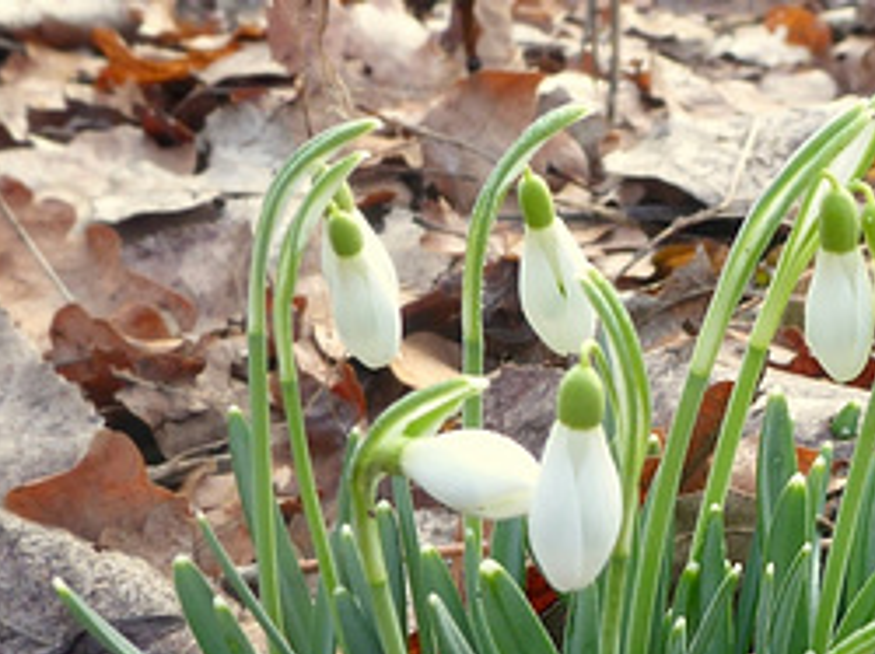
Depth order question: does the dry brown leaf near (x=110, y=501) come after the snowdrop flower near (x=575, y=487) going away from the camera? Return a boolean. true
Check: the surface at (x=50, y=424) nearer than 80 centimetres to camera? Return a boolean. true
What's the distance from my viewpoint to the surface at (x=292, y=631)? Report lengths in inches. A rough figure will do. 11
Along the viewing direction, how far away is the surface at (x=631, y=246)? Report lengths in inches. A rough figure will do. 17
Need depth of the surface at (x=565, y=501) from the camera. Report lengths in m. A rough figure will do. 0.21
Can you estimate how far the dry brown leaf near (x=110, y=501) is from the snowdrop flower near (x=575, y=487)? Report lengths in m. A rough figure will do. 0.13
